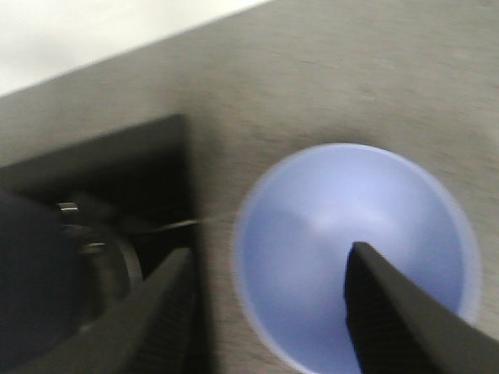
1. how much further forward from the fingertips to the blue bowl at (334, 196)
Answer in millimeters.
200 mm along the approach axis.
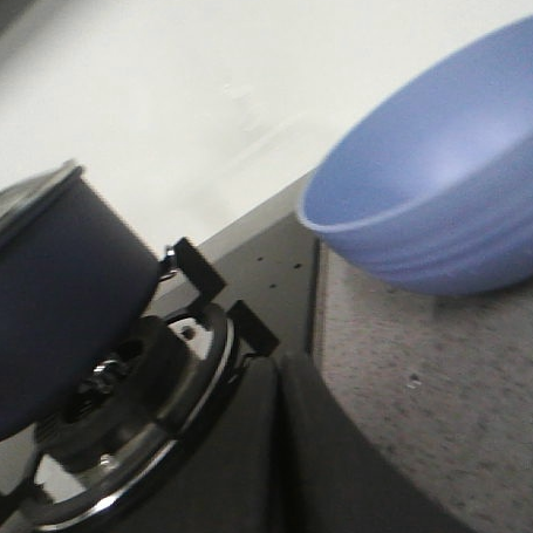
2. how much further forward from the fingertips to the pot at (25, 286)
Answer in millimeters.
168 mm along the approach axis.
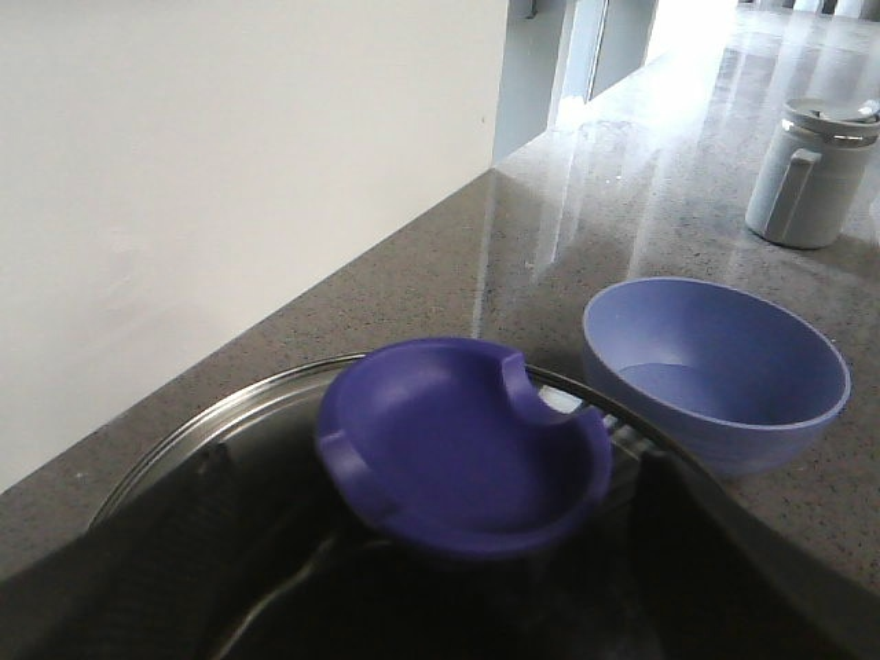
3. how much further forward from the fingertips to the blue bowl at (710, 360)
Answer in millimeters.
323 mm along the approach axis.
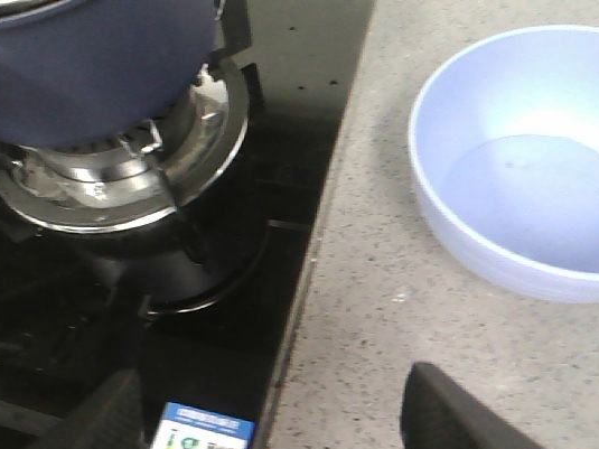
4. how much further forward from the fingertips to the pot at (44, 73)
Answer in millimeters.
161 mm along the approach axis.
